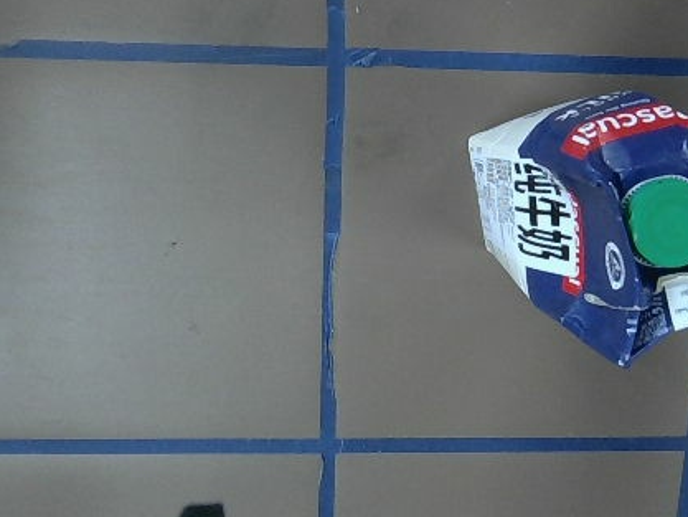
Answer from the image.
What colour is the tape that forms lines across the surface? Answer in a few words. Blue
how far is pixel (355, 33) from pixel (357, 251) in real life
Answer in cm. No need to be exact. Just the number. 12
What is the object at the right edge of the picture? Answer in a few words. A Pascual milk carton
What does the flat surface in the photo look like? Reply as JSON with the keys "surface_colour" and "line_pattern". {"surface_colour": "greyish brown", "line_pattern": "grid"}
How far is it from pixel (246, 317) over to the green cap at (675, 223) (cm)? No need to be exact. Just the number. 27
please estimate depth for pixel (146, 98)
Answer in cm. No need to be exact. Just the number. 43
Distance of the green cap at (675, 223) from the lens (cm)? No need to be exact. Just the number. 26
